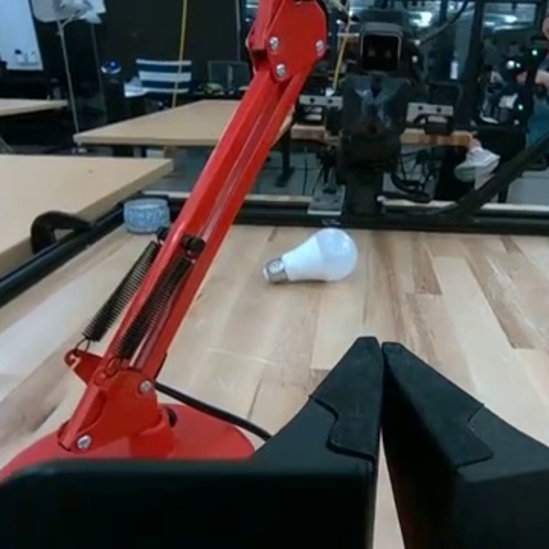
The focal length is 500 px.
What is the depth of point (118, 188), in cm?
80.7
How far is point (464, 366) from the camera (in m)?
0.396
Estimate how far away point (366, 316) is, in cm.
46.9
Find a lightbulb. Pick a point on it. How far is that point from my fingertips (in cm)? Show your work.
Where the fingertips would meet: pixel (377, 365), depth ≈ 11.0 cm
Lightbulb: pixel (317, 255), depth ≈ 53.6 cm
Ahead = object depth - fingertip depth = 53.6 - 11.0 = 42.6 cm
Right of the fingertips ≈ -2.5 cm
Down from the fingertips ≈ -4.5 cm
Total distance = √(ahead² + right² + down²) = √(42.6² + (-2.5)² + (-4.5)²) = 42.9 cm
